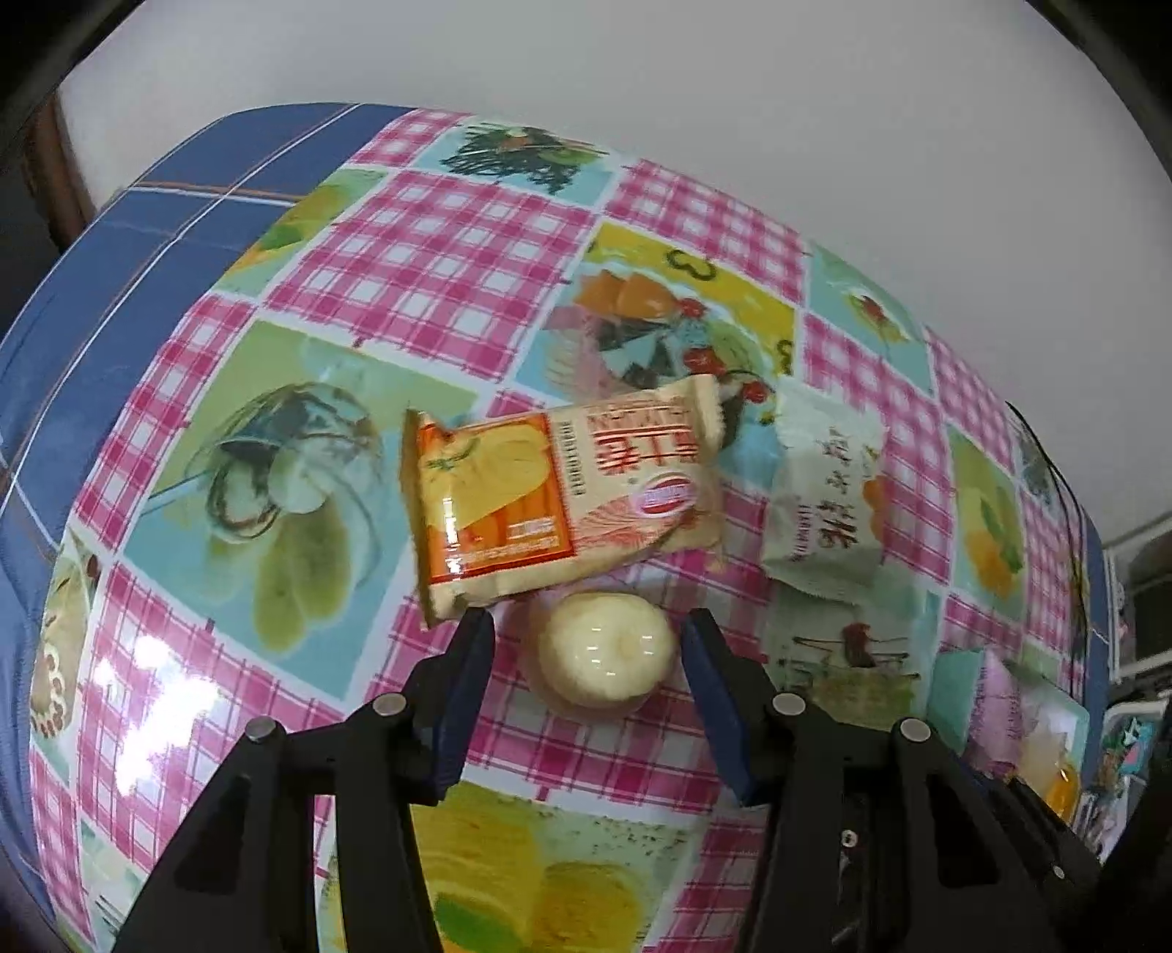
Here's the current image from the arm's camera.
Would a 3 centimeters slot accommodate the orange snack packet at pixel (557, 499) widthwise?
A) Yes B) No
B
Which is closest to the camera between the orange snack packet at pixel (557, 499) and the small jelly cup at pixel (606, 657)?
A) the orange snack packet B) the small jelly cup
B
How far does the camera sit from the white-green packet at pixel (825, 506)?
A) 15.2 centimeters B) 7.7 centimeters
A
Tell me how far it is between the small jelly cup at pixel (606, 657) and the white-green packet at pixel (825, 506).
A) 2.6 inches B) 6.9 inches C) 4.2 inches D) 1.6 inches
C
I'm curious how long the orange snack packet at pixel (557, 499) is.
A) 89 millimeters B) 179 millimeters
A
